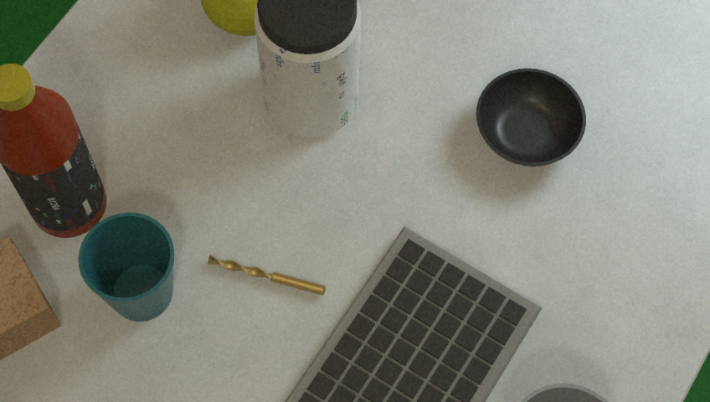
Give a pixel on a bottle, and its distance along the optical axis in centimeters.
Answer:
(48, 157), 87.8 centimeters

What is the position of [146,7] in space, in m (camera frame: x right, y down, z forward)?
(-0.189, -0.175, 1.098)

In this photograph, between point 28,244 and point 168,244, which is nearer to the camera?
point 168,244

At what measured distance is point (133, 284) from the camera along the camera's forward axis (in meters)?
0.986

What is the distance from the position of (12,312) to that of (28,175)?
112 millimetres

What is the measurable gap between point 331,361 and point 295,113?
20.7 cm

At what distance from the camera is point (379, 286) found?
38.34 inches

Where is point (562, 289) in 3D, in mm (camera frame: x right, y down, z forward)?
(169, 72, 993)

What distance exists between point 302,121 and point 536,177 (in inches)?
8.04

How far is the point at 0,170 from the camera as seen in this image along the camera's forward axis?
1030 mm

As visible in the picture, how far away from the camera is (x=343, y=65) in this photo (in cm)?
95.1

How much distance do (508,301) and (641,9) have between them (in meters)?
0.318

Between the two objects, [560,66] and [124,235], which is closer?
[124,235]

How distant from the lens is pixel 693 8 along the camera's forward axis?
1.105m

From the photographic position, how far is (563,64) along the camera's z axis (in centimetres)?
107.9

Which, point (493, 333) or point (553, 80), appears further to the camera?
point (553, 80)

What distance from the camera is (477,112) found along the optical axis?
3.365 ft

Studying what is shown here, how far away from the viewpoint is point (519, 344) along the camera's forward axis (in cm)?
96.1
